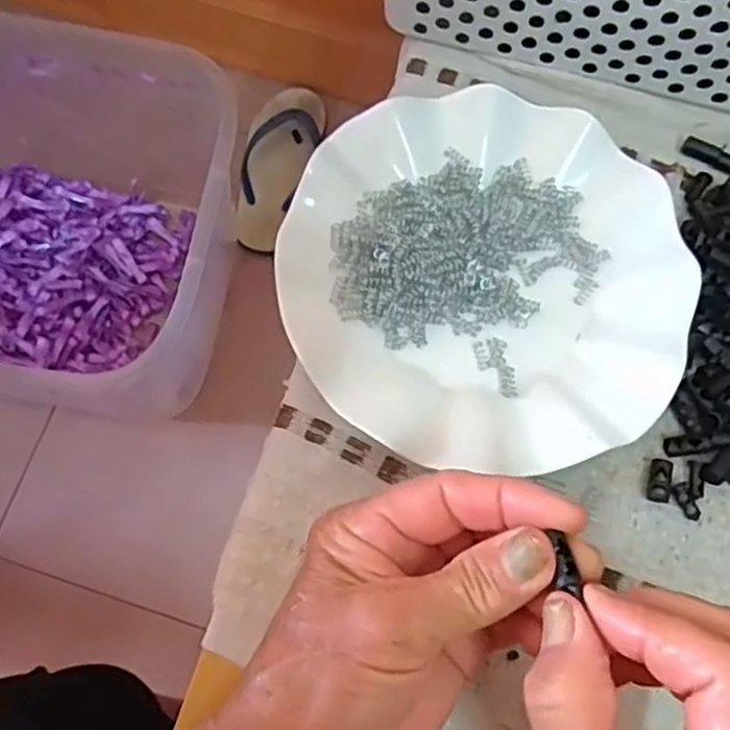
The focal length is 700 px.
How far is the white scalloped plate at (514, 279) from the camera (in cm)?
32.3
